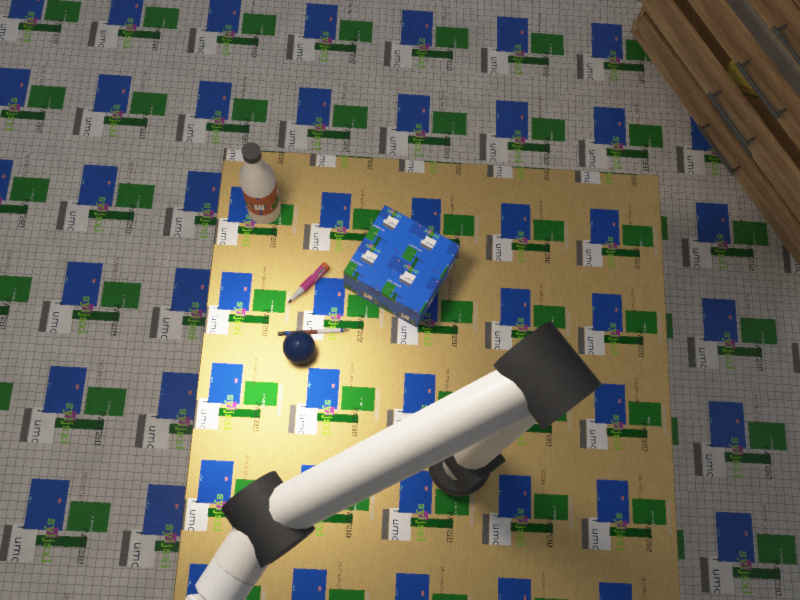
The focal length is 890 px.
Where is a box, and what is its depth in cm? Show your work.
Location: (400, 265)
Endpoints: (377, 305), (422, 225)
Apparent size = √((422 − 377)² + (305 − 225)²) = 92 px
Physical size ≈ 16.0 cm
Distance from the camera = focal length × physical size / apparent size = 890 × 16.0 / 92 = 154.8 cm
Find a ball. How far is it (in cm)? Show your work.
Location: (298, 346)
Endpoints: (282, 346), (315, 346)
Apparent size = 315 − 282 = 33 px
Physical size ≈ 5.6 cm
Distance from the camera = focal length × physical size / apparent size = 890 × 5.6 / 33 = 151.0 cm
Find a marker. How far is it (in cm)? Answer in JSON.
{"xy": [311, 280], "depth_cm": 158.6}
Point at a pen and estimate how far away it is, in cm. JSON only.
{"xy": [315, 331], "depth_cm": 156.6}
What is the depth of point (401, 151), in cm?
244.1
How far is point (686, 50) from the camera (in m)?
2.261
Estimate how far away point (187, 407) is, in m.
2.198
